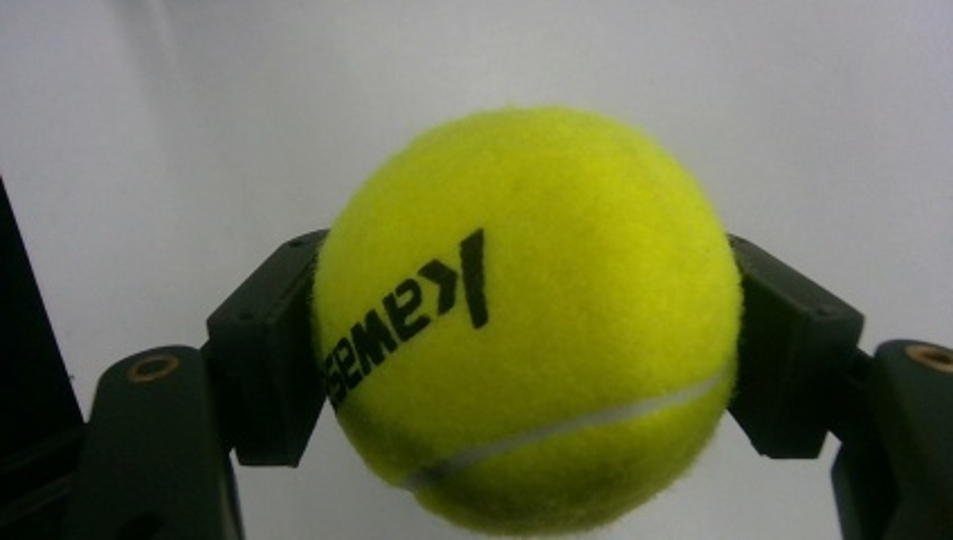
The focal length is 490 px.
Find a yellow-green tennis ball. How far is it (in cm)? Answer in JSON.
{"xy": [527, 289], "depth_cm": 6.0}
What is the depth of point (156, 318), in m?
0.22
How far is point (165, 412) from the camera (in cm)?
6.1
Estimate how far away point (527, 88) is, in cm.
21.5
